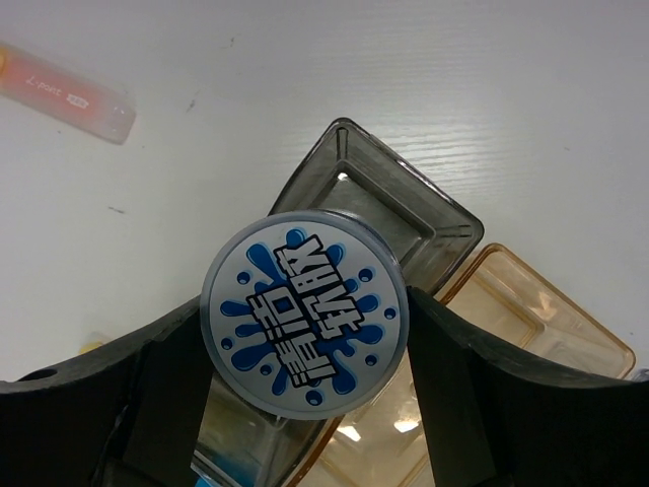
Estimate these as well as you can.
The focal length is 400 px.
Operator: If I'm looking through this camera, how far away is the point at (153, 263)?
(A) 23.5 centimeters (B) 227.7 centimeters (C) 106.8 centimeters (D) 50.1 centimeters
Robot: (A) 23.5 centimeters
Operator: Tell me the distance from the viewpoint to the point at (574, 230).
(A) 22.9 centimeters (B) 15.5 centimeters (C) 7.2 centimeters (D) 10.6 centimeters
Robot: (A) 22.9 centimeters
Operator: Next, the distance between the point at (413, 23) and the point at (153, 263).
(A) 20.6 centimeters (B) 12.8 centimeters (C) 33.3 centimeters (D) 7.9 centimeters
Robot: (A) 20.6 centimeters
Operator: What's the spatial distance between the point at (222, 263) and the point at (218, 189)?
(A) 12.7 centimeters (B) 5.9 centimeters (C) 1.3 centimeters (D) 2.7 centimeters
Robot: (A) 12.7 centimeters
Operator: Estimate how far the point at (574, 230) lies from the point at (366, 350) in the physical scene.
(A) 17.7 centimeters (B) 8.8 centimeters
Robot: (A) 17.7 centimeters
Operator: What is the depth separation between the point at (366, 350) and the point at (213, 161), the farther of the two?
(A) 6.6 centimeters (B) 11.7 centimeters
Robot: (B) 11.7 centimeters
Operator: depth from camera for the point at (222, 263)
(A) 11.8 centimeters (B) 6.0 centimeters
Robot: (A) 11.8 centimeters
